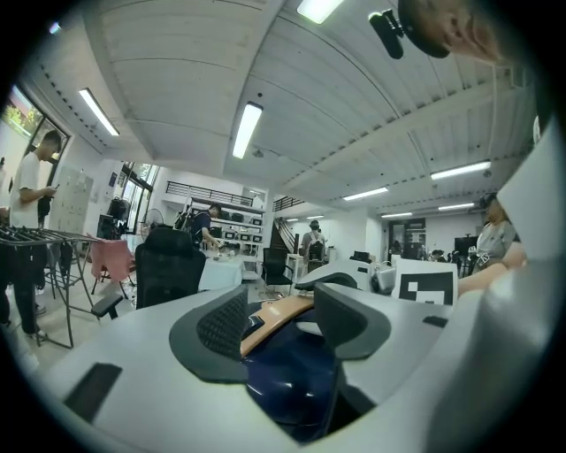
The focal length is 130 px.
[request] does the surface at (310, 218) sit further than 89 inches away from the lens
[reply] yes
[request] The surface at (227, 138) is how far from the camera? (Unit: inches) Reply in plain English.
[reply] Along the camera's viewing axis, the surface at (227, 138) is 79.3 inches out.
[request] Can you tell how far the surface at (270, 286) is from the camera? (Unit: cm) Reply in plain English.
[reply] The camera is separated from the surface at (270, 286) by 281.0 centimeters.
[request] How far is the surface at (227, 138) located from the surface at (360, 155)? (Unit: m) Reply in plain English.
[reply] The real-world distance between the surface at (227, 138) and the surface at (360, 155) is approximately 2.403 meters.
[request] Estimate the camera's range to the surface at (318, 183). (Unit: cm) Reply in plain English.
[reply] Relative to the camera, the surface at (318, 183) sits at a depth of 353.1 centimeters.
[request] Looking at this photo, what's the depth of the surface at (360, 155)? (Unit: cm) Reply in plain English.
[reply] The distance from the camera to the surface at (360, 155) is 211.2 centimeters.
